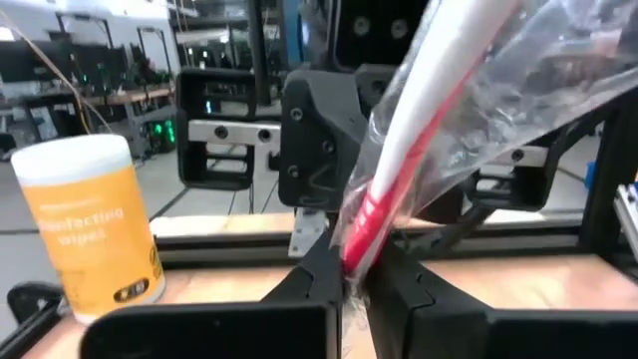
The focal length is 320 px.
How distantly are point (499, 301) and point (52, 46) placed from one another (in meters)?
4.83

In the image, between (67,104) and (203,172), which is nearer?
(203,172)

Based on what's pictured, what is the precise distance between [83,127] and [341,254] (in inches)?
188.94

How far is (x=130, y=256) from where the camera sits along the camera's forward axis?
1.255 feet

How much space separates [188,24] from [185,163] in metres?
5.73

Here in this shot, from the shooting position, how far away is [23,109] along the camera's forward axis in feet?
11.69

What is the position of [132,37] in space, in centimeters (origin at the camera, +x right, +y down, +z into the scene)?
(-277.6, -212.9, 468.3)

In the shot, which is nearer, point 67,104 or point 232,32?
point 67,104

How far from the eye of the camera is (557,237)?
0.47 m

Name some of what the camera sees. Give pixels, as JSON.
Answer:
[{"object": "clear-wrapped white-and-red stick", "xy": [419, 150]}]

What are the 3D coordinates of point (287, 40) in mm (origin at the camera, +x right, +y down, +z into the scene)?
(-94, -394, 891)

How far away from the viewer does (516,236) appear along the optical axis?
0.48m

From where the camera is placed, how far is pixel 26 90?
348.7cm

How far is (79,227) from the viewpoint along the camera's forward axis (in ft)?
1.12

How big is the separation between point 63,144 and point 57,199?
0.08 meters

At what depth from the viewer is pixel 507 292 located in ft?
1.29

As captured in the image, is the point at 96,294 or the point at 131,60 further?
the point at 131,60

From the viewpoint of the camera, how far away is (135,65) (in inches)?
181.23
